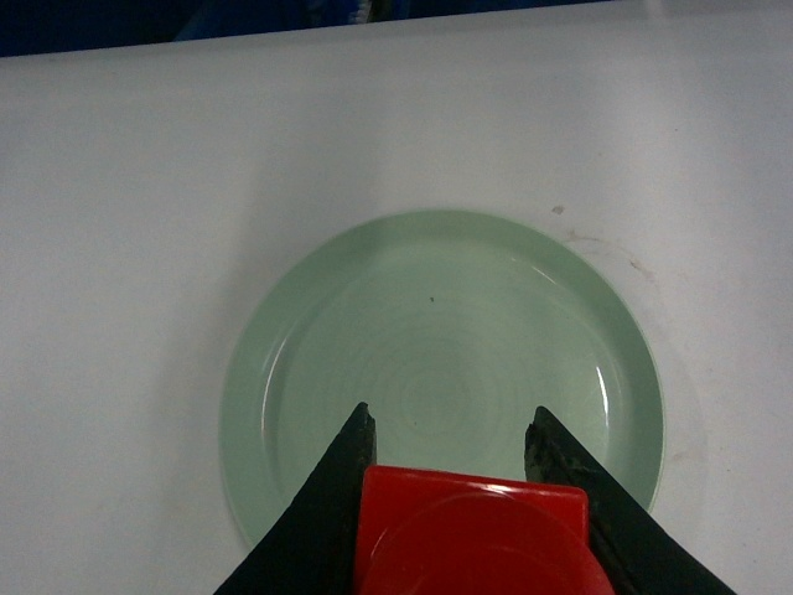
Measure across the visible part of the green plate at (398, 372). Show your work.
Real size ≈ 19.8 cm
Endpoints: (223, 389), (648, 348)
Apparent size = √((648 - 223)² + (389 - 348)²) = 427 px
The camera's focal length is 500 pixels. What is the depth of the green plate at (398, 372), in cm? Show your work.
Distance = focal length · real size / apparent size = 500 · 19.8 / 427 = 23.2 cm
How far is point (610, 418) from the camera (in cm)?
21.1
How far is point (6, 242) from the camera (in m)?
0.308
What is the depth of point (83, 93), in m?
0.367
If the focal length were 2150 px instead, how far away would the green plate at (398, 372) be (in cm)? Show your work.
Distance = focal length · real size / apparent size = 2150 · 19.8 / 427 = 99.7 cm
